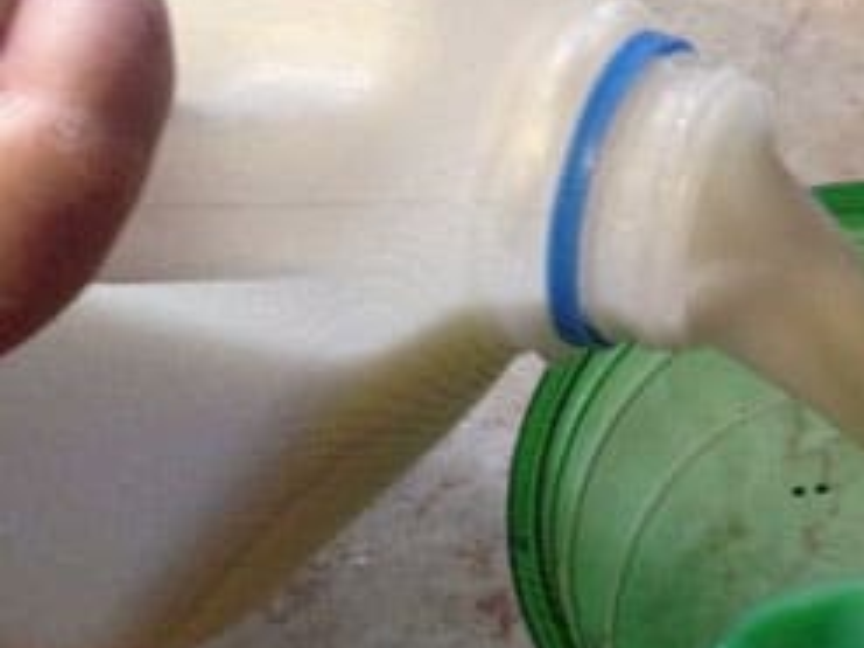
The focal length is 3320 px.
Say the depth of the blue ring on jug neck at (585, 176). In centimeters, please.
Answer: 39.4 centimetres
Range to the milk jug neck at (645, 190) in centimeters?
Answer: 39.3 centimetres
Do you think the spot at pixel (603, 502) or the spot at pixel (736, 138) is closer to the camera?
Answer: the spot at pixel (736, 138)
